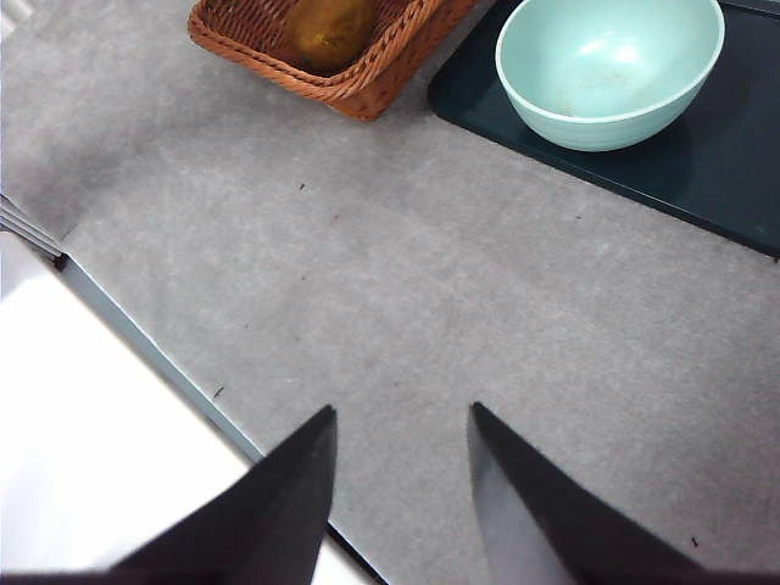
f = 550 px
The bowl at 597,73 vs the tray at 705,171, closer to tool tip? The tray
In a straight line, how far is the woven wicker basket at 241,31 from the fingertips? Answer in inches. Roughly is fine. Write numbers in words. Seventeen inches
